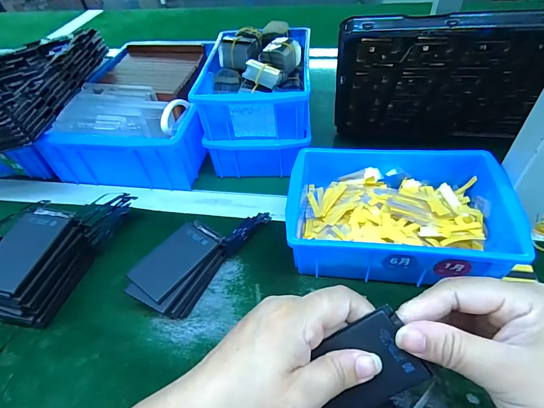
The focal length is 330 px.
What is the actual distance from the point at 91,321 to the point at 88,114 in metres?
0.283

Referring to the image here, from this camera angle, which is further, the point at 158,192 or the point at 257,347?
the point at 158,192

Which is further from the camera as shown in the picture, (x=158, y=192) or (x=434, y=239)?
(x=158, y=192)

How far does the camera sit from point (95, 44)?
52.1 centimetres

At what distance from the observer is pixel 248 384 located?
162 millimetres

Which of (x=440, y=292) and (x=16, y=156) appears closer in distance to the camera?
(x=440, y=292)

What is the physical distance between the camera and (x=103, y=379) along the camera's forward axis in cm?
28.2

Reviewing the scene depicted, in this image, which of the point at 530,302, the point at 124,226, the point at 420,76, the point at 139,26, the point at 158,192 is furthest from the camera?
the point at 139,26

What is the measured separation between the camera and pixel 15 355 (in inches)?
11.71

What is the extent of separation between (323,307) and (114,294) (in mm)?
245

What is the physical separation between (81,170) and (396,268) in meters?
0.402

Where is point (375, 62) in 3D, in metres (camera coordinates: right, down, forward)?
(0.099, -0.135, 0.319)

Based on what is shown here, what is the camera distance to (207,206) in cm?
41.4

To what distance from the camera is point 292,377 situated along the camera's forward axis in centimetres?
16.7

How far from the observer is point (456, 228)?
12.63 inches

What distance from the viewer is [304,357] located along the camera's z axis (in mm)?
177

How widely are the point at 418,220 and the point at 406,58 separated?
0.154 meters

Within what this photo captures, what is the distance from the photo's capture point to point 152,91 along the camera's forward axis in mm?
467

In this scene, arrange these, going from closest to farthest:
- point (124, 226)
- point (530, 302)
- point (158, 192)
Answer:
point (530, 302), point (124, 226), point (158, 192)

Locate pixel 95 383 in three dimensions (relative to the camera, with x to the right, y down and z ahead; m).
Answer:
(-0.148, 0.150, 0.280)

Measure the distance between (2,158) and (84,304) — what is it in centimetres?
29.4

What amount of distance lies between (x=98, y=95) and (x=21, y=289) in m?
0.306

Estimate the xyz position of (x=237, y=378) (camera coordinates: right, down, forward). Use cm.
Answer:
(-1.7, 8.6, 16.5)
